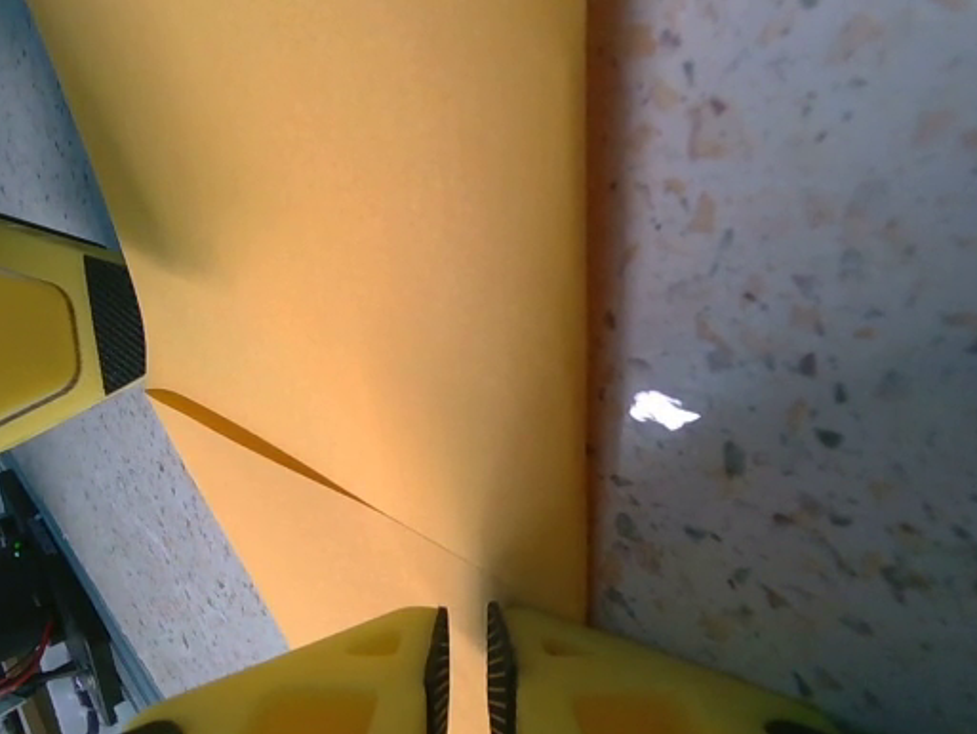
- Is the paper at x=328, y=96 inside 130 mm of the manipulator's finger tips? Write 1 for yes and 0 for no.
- 1
